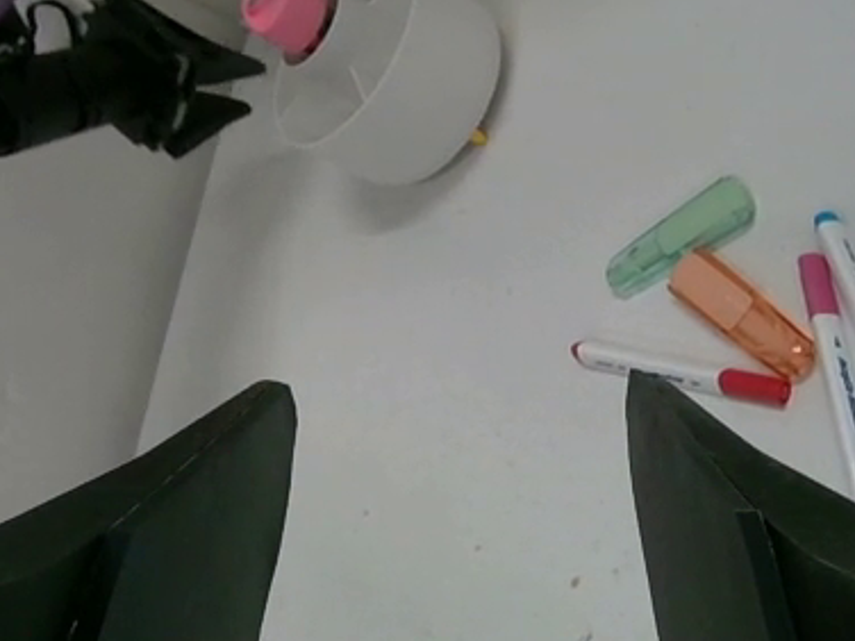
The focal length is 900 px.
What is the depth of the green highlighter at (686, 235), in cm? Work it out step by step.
True size ≈ 8.8 cm
Edges: (610, 286), (750, 193)
Size in the image = sqrt((750 - 610)^2 + (286 - 193)^2) = 168 px
Distance = focal length * true size / size in the image = 900 * 8.8 / 168 = 47.1 cm
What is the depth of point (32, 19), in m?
0.620
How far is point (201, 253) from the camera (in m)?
0.854
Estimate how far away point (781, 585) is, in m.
0.072
